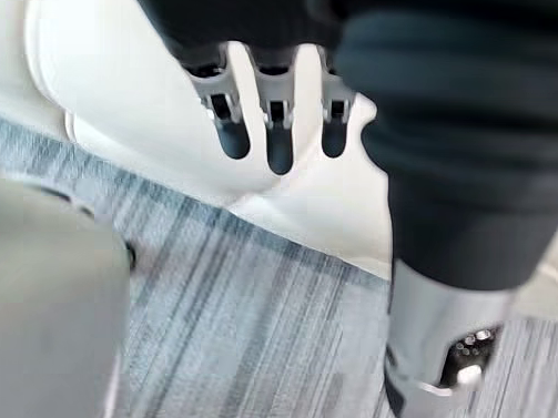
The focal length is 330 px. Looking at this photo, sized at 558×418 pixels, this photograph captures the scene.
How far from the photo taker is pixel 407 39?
0.167 ft

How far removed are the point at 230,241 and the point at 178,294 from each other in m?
0.134

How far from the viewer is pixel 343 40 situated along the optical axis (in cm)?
6.2

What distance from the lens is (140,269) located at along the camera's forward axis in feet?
2.036

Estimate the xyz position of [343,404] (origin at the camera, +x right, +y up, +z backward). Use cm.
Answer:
(14.1, -42.6, -70.9)

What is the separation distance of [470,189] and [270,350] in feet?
2.263

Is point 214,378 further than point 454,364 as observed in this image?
Yes

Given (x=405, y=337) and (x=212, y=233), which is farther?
(x=212, y=233)

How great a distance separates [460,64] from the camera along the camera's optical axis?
0.047 meters

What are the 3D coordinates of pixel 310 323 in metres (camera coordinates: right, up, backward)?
(0.068, -0.242, -0.703)

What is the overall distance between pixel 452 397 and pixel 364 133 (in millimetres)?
66

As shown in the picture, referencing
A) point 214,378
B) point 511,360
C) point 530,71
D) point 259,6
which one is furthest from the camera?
point 511,360

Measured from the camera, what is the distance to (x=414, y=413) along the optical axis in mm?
80

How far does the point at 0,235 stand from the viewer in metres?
0.191

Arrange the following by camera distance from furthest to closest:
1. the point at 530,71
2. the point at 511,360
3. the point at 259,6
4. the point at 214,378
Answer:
1. the point at 511,360
2. the point at 214,378
3. the point at 259,6
4. the point at 530,71

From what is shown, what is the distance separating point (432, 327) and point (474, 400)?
3.229 feet

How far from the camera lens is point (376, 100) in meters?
0.059

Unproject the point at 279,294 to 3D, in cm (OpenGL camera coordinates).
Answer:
(0.2, -17.7, -69.4)

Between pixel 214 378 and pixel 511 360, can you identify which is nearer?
pixel 214 378

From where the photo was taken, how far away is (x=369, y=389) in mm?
728

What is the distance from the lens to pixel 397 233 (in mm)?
69

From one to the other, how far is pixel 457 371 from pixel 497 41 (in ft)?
0.221

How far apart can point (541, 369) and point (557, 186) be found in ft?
3.998
